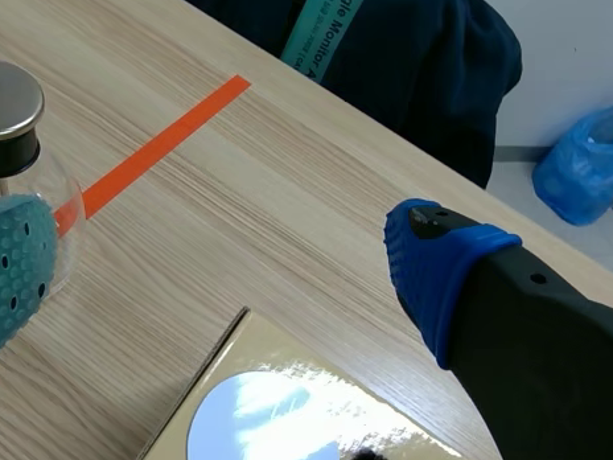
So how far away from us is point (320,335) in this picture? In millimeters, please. 399 mm
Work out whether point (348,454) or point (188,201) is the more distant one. point (188,201)
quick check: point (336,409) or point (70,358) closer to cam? point (336,409)
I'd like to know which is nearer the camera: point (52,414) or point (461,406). point (52,414)
